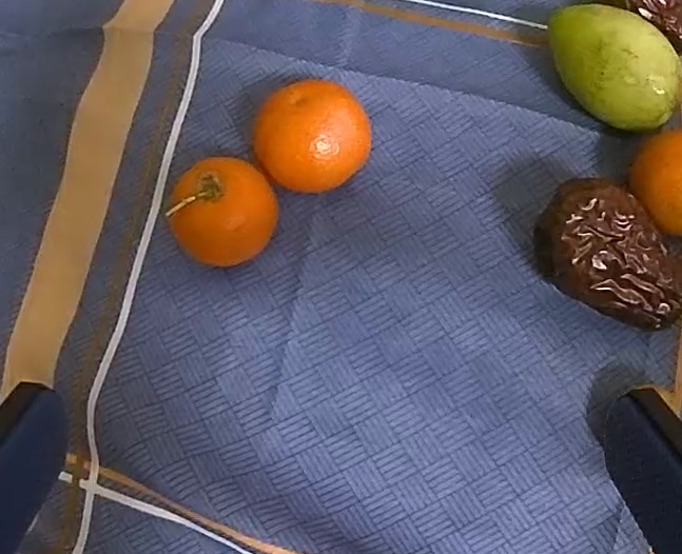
point (x=462, y=449) depth from viewpoint:
195 millimeters.
point (x=510, y=62) depth from viewpoint:
224 millimeters.
point (x=437, y=232) depth from viewpoint:
213 millimeters.
point (x=293, y=514) depth from viewpoint:
196 millimeters.
point (x=435, y=356) depth from viewpoint:
203 millimeters.
point (x=639, y=132) depth from viewpoint:
211 millimeters.
camera range to point (x=32, y=298):
227 millimeters.
est. distance point (x=32, y=298) to point (x=293, y=514):
126 millimeters.
